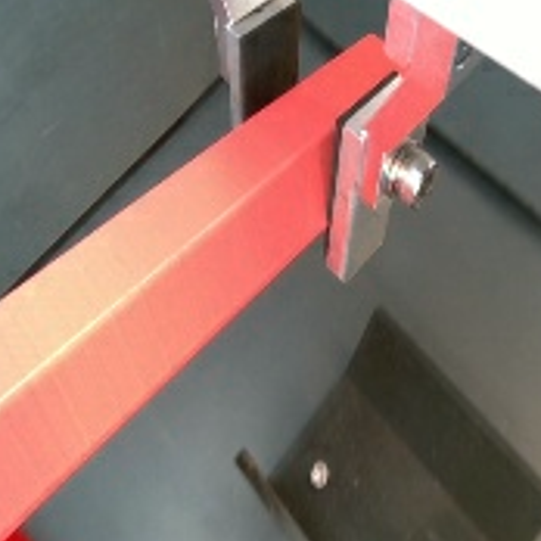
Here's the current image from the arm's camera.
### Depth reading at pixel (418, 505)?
about 26.9 cm

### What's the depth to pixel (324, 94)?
about 13.8 cm

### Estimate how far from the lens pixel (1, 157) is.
about 34.5 cm

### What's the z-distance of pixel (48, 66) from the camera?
about 35.1 cm

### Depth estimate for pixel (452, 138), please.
about 34.9 cm

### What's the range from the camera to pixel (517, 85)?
about 32.1 cm

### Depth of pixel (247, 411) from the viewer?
about 30.9 cm

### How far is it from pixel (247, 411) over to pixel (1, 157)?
about 21.9 cm

